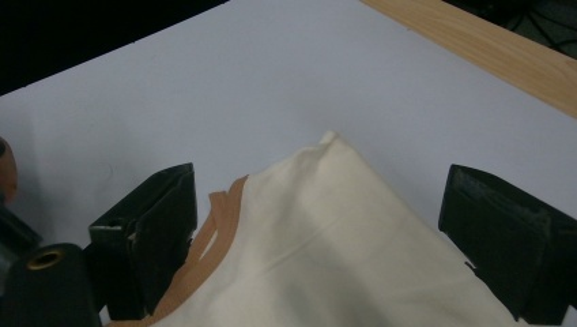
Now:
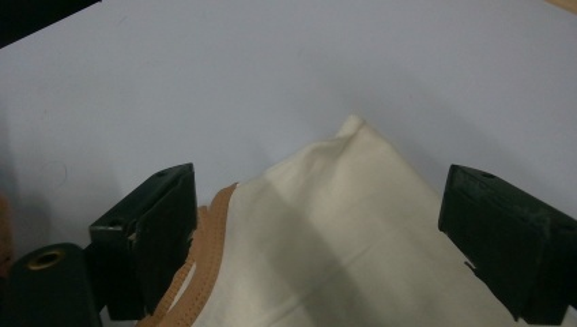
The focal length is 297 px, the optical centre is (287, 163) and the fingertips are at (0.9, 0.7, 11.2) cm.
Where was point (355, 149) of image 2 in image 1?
[332, 154]
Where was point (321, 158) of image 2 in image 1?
[308, 158]
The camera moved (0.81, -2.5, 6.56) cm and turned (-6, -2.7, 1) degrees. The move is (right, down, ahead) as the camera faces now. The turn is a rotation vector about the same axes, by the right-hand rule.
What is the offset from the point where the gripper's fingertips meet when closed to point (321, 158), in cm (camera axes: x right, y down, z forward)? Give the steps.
Same point in image 1: (308, 158)
Lens distortion: small
Without the rotation = (308, 158) rotated by (6, 2.7, -1) degrees = (322, 126)
Shift in y = 126 - 158 = -32 px
Pixels from centre = 126 - 163 = -37 px
Depth = (focal length · move down - pixels from centre · move ahead) / shift = (297 · (-2.5) - (-37) · 6.56) / (-32) = (-742.5 - (-242.72)) / (-32) = -499.78 / (-32) = 15.6 cm
Right of the camera = (x - centre x) · depth / focal length = (321 - 287) · 15.6 / 297 = 1.8 cm
Down from the camera = (y - centre y) · depth / focal length = (158 - 163) · 15.6 / 297 = -0.3 cm
From the fingertips = (right, down, depth) - fingertips = (1.8, -0.3, 15.6) - (0.9, 0.7, 11.2) = (0.9, -1.0, 4.4) cm
Between the fingers? no
